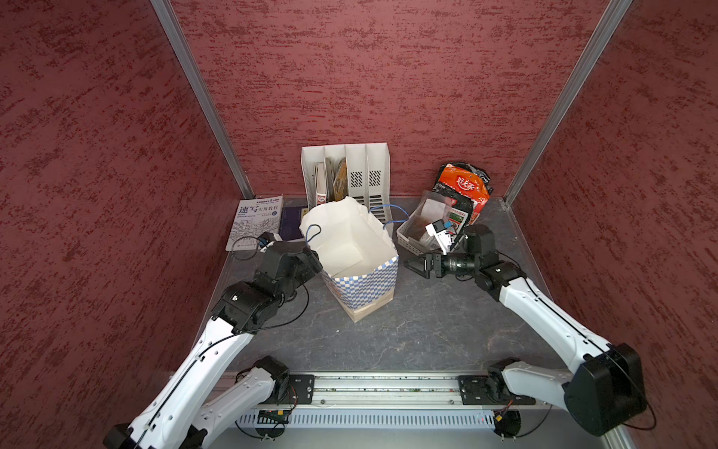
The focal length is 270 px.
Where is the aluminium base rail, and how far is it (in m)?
(329, 390), 0.766 m
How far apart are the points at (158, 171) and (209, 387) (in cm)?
59.0
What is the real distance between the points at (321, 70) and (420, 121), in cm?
37.8
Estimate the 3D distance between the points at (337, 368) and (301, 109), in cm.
84.9
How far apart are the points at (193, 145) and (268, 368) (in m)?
0.717
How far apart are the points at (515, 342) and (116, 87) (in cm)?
124.4
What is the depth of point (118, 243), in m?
0.610
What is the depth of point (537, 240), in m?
1.069
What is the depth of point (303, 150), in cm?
103.0
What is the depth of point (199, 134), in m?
0.909
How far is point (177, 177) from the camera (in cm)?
79.8
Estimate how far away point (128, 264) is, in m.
0.636
